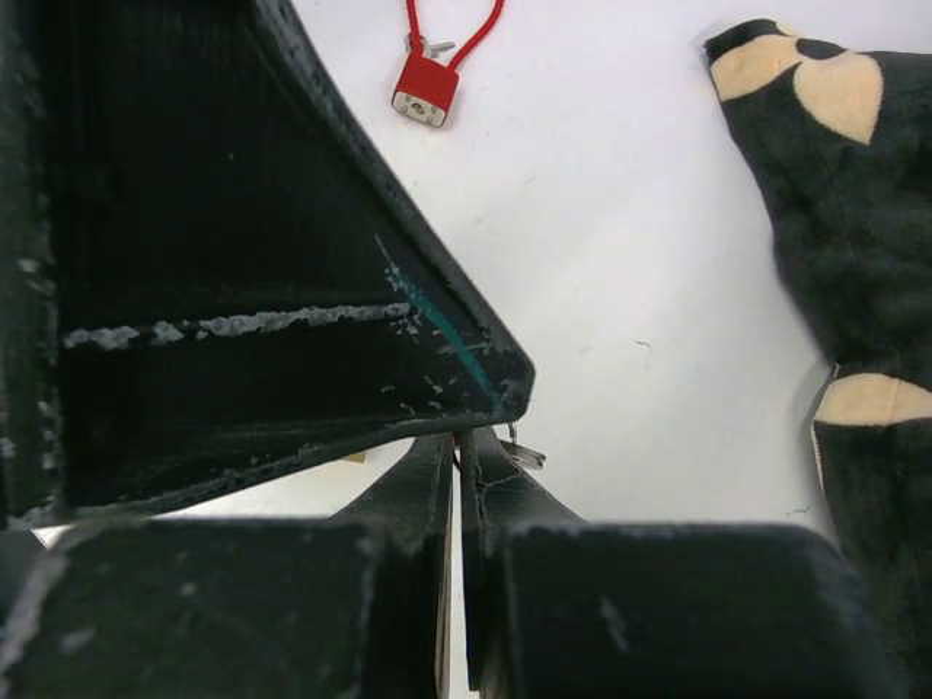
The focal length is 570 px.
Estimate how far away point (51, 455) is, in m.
0.060
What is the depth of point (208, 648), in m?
0.030
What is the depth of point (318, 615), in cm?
3.1
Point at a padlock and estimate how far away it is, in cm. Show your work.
Location: (425, 88)
Edge pixels: (414, 119), (437, 62)
Apparent size = sqrt((437 - 414)^2 + (119 - 62)^2) = 61 px
Actual size ≈ 3.5 cm
Depth = focal length * actual size / apparent size = 570 * 3.5 / 61 = 32.7 cm
